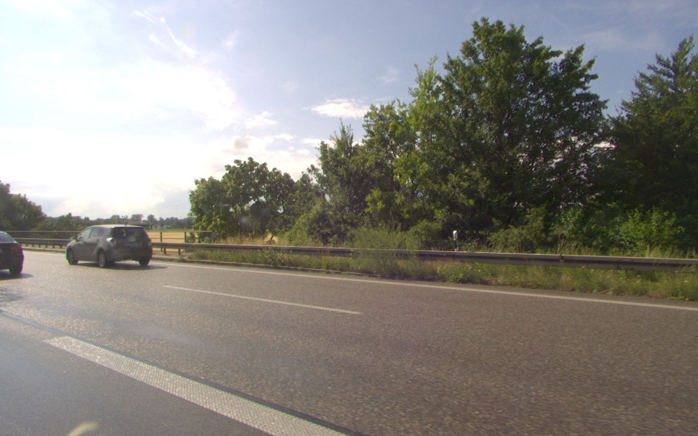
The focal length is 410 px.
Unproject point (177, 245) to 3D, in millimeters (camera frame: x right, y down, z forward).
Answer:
(-8544, 1294, 20151)

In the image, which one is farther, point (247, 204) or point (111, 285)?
point (247, 204)

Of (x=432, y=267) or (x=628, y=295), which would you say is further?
(x=432, y=267)

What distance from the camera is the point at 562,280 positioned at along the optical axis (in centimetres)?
1029

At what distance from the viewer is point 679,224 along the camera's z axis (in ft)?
37.9

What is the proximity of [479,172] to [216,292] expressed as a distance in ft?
33.2

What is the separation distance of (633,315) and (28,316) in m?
10.2

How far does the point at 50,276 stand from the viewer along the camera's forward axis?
12338 mm

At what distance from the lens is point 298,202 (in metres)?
24.9

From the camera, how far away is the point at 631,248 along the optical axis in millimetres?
12031

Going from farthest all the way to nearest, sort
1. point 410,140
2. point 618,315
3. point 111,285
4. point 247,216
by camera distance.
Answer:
point 247,216, point 410,140, point 111,285, point 618,315

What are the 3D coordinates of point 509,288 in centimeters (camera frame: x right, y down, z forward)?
(395, 168, 1015)

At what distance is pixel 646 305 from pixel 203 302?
28.0 ft

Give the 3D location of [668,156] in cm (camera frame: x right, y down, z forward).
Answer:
(1079, -199, 1411)

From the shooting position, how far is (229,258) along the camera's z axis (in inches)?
685

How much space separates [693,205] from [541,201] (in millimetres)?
3982

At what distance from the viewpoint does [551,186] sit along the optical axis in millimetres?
14277

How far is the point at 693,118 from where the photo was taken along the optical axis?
1370 cm

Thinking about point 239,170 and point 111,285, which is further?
point 239,170

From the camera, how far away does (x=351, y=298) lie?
27.4ft

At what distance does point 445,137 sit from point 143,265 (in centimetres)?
1421

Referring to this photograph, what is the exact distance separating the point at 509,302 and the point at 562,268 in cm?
318

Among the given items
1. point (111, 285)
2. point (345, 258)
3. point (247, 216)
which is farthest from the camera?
point (247, 216)
